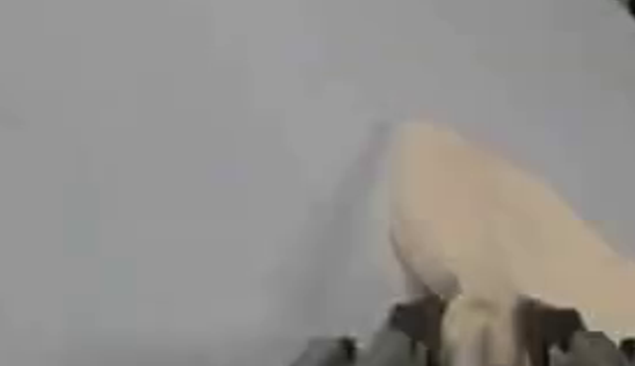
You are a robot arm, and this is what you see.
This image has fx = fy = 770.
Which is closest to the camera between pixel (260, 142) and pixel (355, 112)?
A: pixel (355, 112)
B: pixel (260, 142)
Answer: B
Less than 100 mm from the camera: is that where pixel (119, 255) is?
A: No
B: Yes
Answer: A
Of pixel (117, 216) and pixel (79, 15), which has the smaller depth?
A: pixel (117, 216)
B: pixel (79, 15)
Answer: A
